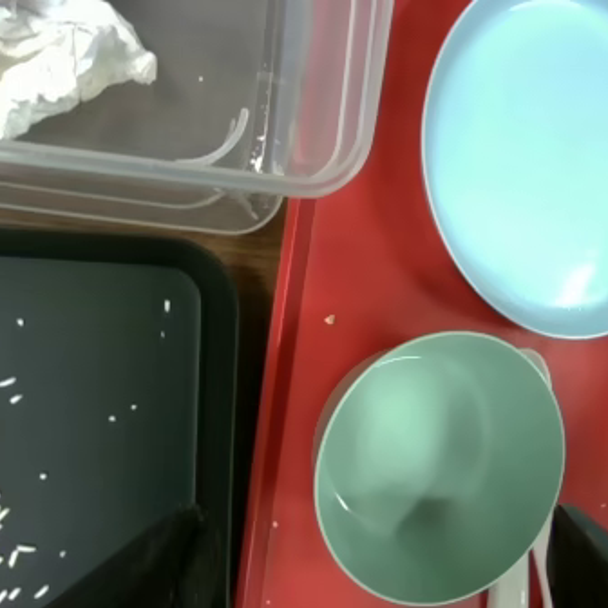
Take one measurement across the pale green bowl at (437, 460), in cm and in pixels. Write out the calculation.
Actual span ≈ 11.6 cm
Edges: (315, 469), (563, 469)
Span in pixels = 563 - 315 = 248 px
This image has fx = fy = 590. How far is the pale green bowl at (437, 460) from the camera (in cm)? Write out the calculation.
Distance from the camera = focal length · actual span / span in pixels = 590 · 11.6 / 248 = 27.6 cm
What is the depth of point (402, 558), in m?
0.277
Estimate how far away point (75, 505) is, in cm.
23.7
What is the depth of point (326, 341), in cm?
27.1
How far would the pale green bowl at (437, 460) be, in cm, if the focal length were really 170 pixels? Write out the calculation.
Distance from the camera = focal length · actual span / span in pixels = 170 · 11.6 / 248 = 8.0 cm
